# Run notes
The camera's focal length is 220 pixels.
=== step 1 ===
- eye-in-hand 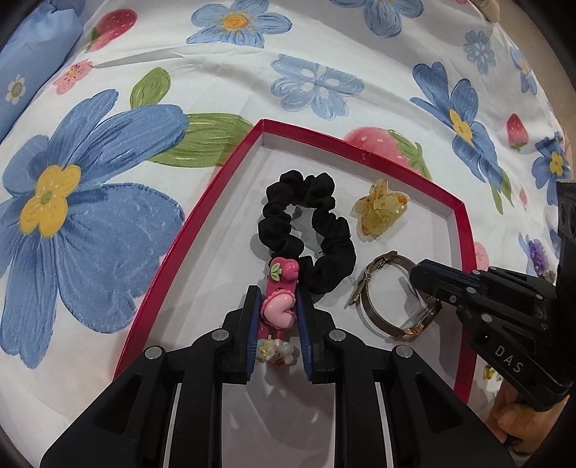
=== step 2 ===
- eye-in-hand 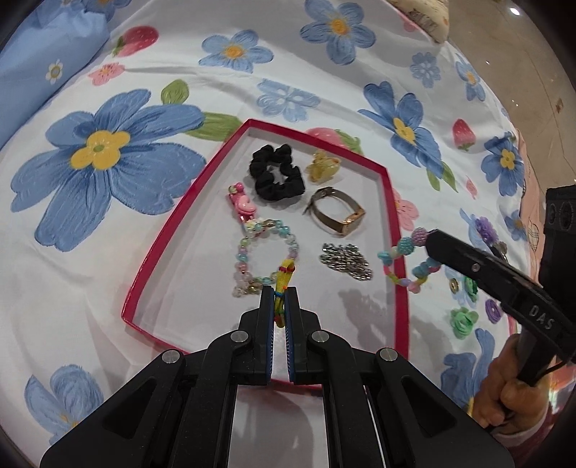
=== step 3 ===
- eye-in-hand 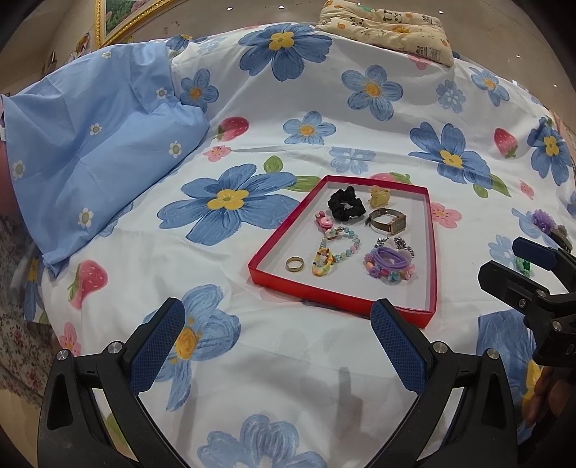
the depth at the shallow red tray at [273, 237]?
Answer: Its depth is about 11.9in.
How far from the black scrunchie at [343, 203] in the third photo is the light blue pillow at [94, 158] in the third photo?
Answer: 23.6in
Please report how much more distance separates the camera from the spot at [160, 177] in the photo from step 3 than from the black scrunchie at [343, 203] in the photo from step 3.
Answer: That's about 5.8in.
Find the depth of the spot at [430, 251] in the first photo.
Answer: It's 6.3in away.
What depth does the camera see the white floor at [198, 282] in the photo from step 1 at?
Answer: Approximately 4.8in.
